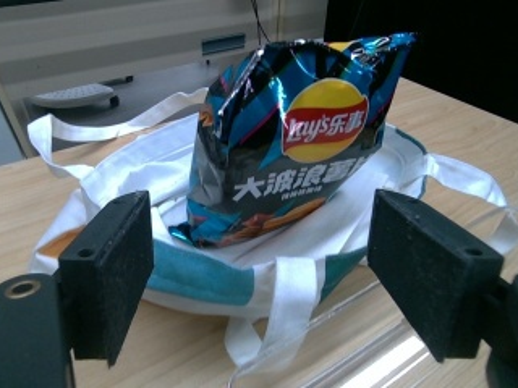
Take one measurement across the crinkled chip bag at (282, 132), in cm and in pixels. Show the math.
Actual size ≈ 12.2 cm
Opposite edges: (204, 108), (366, 159)
Size in pixels = √((366 - 204)² + (159 - 108)²) = 170 px
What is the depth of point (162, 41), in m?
1.387
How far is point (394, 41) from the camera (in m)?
0.224
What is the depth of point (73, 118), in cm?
174.9
